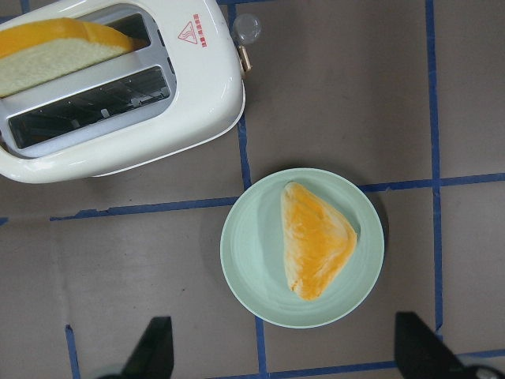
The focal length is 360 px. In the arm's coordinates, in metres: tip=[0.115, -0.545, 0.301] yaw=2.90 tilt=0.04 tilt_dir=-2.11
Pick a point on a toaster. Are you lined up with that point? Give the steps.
Toaster: pixel (172, 86)
Where the gripper would land: (262, 223)
Offset right in the picture ≈ -0.073 m
Offset up in the picture ≈ 0.134 m
Picture right, in the arm's axes = (cos(yaw), sin(yaw)) = (cos(2.90), sin(2.90)) = (-0.971, 0.239)
Picture up, in the arm's axes = (-sin(yaw), cos(yaw)) = (-0.239, -0.971)
Move = offset right · picture right + offset up · picture up = -0.073 · (-0.971, 0.239) + 0.134 · (-0.239, -0.971) = (0.039, -0.148) m
Target = tip + move = (0.115, -0.545) + (0.039, -0.148) = (0.154, -0.693) m
Distance to move = √(0.039² + (-0.148)²) = 0.153 m
Lined up (within 0.02 m)? 0.153 ≥ 0.02, so no
